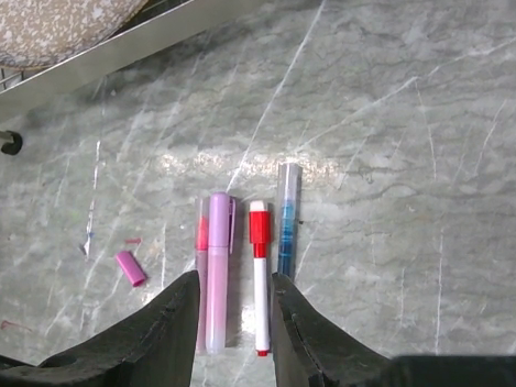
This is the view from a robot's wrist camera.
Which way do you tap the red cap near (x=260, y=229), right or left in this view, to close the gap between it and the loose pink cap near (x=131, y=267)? Left
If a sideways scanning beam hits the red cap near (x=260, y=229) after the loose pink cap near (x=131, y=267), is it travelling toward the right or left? Right
